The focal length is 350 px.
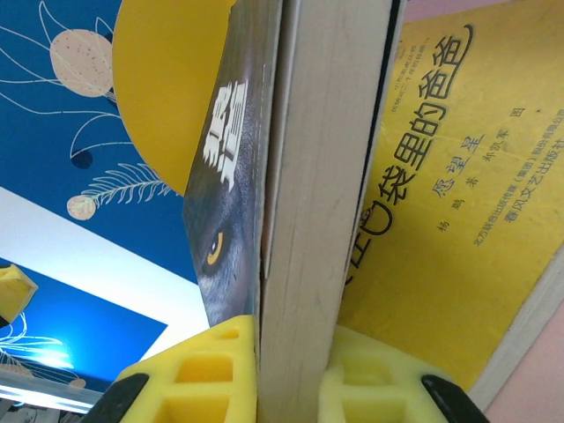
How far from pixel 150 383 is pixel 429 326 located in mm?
75

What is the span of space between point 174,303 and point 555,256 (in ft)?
2.657

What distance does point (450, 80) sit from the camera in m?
0.136

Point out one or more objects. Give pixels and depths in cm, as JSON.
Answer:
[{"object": "book", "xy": [308, 177], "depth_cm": 5.2}, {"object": "blue wall panel", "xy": [35, 359], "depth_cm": 73.3}]

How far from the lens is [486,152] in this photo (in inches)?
4.32

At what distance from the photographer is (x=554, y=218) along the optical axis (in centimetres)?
8.7

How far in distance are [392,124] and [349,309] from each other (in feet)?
0.266

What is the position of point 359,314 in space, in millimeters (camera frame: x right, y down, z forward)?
(26, 34, 115)

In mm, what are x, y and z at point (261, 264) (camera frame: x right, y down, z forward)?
(-3, 9, 57)

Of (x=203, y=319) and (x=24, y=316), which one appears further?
(x=203, y=319)

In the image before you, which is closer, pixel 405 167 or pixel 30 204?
pixel 405 167

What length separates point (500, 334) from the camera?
84 mm

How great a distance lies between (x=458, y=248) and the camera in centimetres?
10.2

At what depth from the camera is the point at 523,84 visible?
11.0 cm

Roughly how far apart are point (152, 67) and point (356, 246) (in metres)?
0.172

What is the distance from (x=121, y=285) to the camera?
2.422 ft

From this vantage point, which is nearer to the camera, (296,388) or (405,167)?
(296,388)

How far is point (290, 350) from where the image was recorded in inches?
2.41
